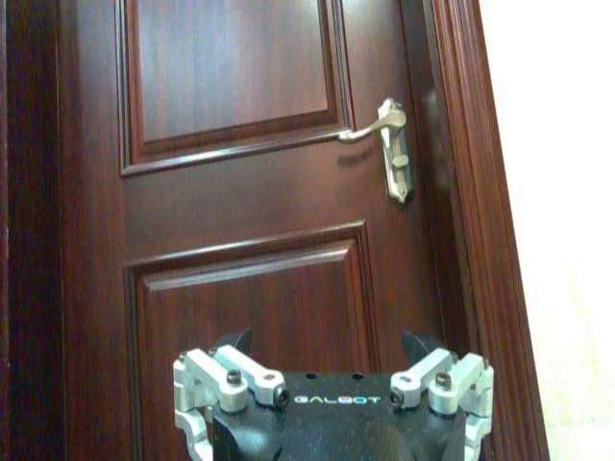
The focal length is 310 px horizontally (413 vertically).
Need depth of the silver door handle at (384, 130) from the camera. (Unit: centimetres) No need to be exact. The camera is separated from the silver door handle at (384, 130) by 56 centimetres.
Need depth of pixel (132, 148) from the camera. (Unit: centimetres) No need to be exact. The camera is separated from pixel (132, 148) by 59 centimetres.
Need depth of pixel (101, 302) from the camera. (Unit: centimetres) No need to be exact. The camera is separated from pixel (101, 302) by 56 centimetres.
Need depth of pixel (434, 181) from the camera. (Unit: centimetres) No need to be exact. The camera is separated from pixel (434, 181) by 52 centimetres.
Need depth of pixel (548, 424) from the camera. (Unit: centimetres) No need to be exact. The camera is separated from pixel (548, 424) by 43 centimetres.
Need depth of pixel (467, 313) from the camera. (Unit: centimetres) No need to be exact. The camera is separated from pixel (467, 313) by 45 centimetres.
